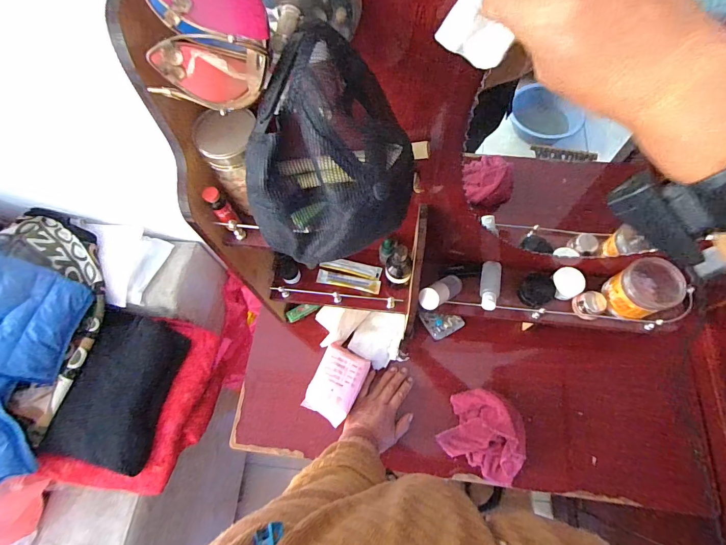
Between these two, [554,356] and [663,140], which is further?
[554,356]

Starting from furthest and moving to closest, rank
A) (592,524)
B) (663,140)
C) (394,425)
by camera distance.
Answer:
(592,524), (394,425), (663,140)

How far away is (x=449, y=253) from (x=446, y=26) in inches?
18.04

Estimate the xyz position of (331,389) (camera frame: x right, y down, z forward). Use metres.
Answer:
(-0.060, 0.220, 0.695)

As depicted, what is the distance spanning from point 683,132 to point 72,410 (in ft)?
3.101

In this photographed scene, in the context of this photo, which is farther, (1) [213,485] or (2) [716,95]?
(1) [213,485]

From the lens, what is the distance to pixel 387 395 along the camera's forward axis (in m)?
0.711

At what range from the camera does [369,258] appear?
638 millimetres

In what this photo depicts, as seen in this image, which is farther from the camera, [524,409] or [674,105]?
[524,409]

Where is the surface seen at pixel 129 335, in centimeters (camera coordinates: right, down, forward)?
(-48.3, 12.9, 76.5)

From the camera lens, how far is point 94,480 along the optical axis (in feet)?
2.347

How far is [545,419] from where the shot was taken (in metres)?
1.022

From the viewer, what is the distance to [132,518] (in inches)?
28.47

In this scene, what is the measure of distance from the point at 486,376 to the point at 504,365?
0.069 m

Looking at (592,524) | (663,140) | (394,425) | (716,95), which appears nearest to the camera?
(716,95)

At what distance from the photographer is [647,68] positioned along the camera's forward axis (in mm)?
207

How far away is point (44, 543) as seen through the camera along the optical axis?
750mm

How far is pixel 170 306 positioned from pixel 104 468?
12.81 inches

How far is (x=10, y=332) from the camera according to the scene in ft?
2.194

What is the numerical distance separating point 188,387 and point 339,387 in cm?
30.1

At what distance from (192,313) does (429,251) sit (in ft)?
1.791

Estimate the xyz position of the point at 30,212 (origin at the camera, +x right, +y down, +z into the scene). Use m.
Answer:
(-0.684, -0.124, 0.761)

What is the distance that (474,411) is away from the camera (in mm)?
694
